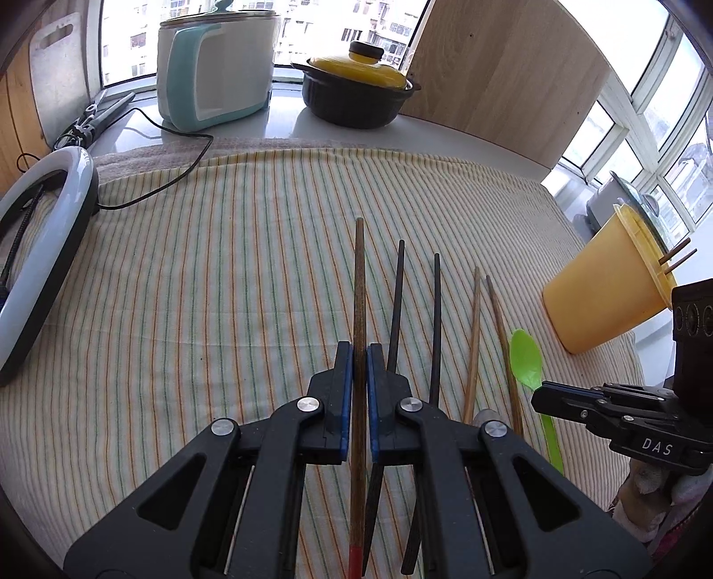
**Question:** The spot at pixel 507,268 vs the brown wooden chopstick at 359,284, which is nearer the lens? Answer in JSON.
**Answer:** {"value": "brown wooden chopstick at 359,284"}

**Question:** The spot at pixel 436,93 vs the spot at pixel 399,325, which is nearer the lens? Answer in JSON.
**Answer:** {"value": "spot at pixel 399,325"}

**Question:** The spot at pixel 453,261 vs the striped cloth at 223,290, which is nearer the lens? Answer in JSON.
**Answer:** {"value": "striped cloth at 223,290"}

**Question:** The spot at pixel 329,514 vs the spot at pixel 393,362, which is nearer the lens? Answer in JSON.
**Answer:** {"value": "spot at pixel 329,514"}

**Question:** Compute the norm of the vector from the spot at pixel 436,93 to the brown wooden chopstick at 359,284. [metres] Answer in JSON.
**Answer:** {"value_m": 0.44}

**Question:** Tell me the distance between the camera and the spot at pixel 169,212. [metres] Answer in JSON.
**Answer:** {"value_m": 0.18}

